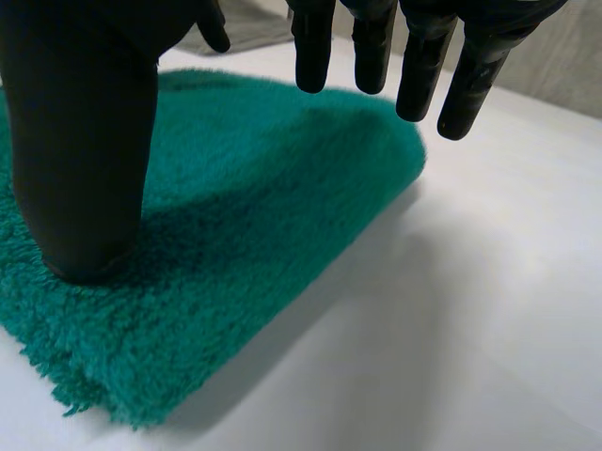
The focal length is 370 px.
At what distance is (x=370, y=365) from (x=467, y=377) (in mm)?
36

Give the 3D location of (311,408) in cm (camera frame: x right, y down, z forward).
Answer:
(0.4, 5.8, 11.6)

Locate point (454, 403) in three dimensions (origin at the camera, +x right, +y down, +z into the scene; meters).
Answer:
(0.053, 0.061, 0.124)

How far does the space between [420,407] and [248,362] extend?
2.32 inches

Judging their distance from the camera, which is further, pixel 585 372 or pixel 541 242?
pixel 541 242

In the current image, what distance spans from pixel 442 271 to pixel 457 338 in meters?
0.041

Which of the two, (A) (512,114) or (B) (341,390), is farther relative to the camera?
(A) (512,114)

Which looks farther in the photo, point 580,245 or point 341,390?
point 580,245

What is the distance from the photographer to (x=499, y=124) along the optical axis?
1.321 ft

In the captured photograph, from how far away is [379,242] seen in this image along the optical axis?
19.2 cm

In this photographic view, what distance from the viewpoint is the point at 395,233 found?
20.1 cm

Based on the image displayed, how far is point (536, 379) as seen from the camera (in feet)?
0.449

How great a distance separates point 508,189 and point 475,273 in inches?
4.60

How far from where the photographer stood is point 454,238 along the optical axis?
205 millimetres

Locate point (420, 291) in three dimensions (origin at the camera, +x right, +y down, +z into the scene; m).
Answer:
(0.055, 0.031, 0.166)

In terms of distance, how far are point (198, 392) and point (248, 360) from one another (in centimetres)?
1.9

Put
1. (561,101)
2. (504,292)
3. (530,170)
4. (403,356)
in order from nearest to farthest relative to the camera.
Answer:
1. (403,356)
2. (504,292)
3. (530,170)
4. (561,101)

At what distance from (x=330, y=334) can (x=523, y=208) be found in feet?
0.599

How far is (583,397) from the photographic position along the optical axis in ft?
0.438

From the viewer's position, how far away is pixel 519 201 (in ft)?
0.831

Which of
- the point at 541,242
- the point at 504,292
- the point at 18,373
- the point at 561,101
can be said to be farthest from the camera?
the point at 561,101

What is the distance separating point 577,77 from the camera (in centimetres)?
52.2

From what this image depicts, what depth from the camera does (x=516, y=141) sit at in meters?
0.360
